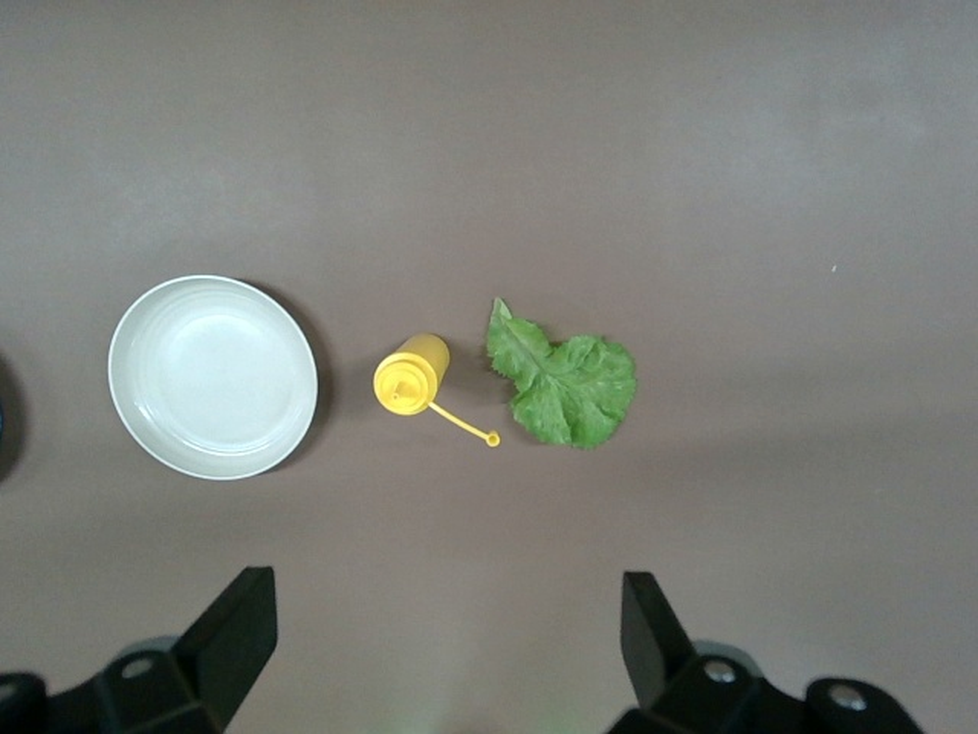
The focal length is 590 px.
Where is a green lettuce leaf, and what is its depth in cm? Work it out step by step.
Location: (566, 390)
Edge pixels: (489, 358), (627, 410)
Span in the image = √((627 − 489)² + (410 − 358)²) = 147 px
Physical span ≈ 14.5 cm
Depth = focal length × physical span ÷ span in the image = 590 × 14.5 ÷ 147 = 58.2 cm
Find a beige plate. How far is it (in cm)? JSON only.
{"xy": [211, 378], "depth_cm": 57.5}
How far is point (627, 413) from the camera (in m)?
0.586
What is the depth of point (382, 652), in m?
0.639
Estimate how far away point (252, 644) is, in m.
0.136
